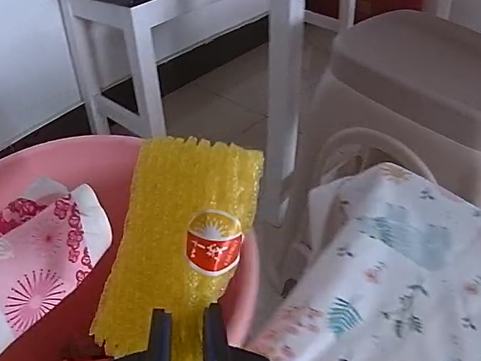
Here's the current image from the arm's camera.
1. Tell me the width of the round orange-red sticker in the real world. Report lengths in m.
0.015
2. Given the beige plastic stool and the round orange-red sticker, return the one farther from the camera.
beige plastic stool
